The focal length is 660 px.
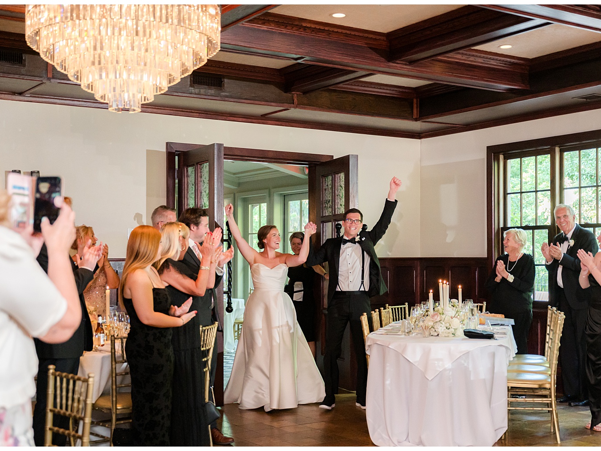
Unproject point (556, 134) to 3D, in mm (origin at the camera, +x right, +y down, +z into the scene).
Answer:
(2795, -1000, 7168)

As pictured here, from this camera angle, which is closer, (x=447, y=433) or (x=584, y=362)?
(x=447, y=433)

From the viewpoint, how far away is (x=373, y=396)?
4.95m

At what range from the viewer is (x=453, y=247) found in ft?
26.9

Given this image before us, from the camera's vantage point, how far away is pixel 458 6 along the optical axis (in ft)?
15.2

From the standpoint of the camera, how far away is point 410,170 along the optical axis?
8494 millimetres

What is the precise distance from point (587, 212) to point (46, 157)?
549cm

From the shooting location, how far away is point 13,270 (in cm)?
159

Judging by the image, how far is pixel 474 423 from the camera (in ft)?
15.0

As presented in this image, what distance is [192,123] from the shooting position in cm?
698

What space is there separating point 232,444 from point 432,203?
14.6ft

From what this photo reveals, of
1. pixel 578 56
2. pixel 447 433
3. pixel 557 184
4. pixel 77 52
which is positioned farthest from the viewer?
pixel 557 184

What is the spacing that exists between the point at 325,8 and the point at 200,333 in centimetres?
243

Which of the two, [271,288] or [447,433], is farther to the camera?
[271,288]

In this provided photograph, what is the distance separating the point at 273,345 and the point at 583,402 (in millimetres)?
3077

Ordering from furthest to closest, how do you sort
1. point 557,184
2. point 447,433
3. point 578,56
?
point 557,184, point 578,56, point 447,433

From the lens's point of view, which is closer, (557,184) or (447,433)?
(447,433)

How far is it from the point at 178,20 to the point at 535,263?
17.5 feet

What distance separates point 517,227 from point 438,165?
136 centimetres

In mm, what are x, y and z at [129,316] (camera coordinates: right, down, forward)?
(-1033, 553, 3971)

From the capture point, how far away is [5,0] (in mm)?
4098

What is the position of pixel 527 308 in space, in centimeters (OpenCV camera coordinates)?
(226, 83, 653)

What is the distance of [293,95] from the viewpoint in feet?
22.0
